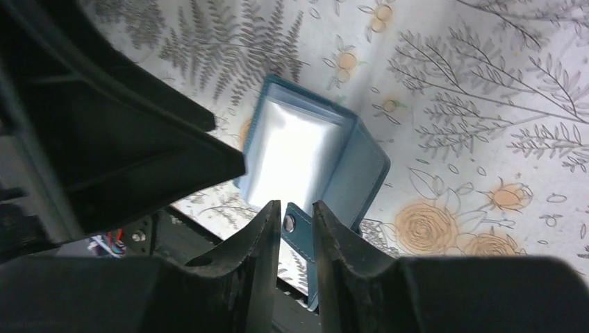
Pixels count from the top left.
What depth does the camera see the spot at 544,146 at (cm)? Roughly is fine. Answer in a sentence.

The spot at 544,146 sits 16 centimetres from the camera.

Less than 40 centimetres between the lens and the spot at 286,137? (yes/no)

yes

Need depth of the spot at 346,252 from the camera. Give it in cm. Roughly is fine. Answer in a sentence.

Measured from the camera, the spot at 346,252 is 8 centimetres away.

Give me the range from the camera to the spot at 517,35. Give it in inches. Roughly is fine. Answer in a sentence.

The camera sees the spot at 517,35 at a depth of 6 inches.

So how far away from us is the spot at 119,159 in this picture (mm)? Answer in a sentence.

Measured from the camera, the spot at 119,159 is 127 millimetres away.

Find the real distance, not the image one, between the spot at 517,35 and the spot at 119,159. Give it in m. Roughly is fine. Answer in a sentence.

The actual distance between the spot at 517,35 and the spot at 119,159 is close to 0.21 metres.

